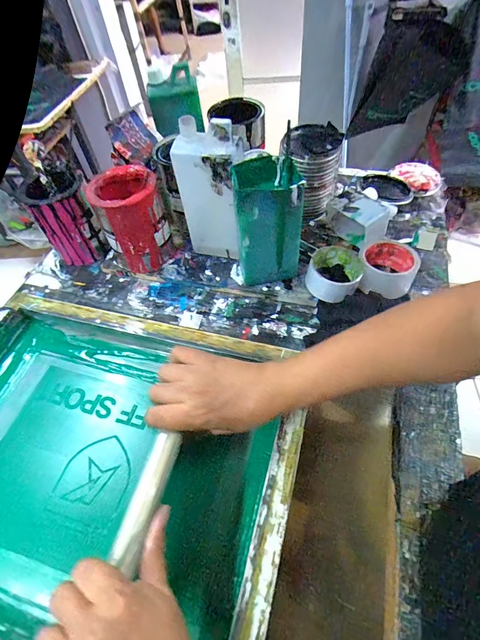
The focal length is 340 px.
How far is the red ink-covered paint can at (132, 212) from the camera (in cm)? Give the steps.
Edges: (108, 170), (158, 269)
Actual size ≈ 19.7 cm
Apparent size = √((158 − 108)² + (269 − 170)²) = 111 px
Depth = focal length × actual size / apparent size = 340 × 19.7 / 111 = 60.3 cm
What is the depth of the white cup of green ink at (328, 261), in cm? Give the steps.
Edges: (306, 274), (362, 274)
Actual size ≈ 9.3 cm
Apparent size = 362 − 306 = 56 px
Depth = focal length × actual size / apparent size = 340 × 9.3 / 56 = 56.5 cm
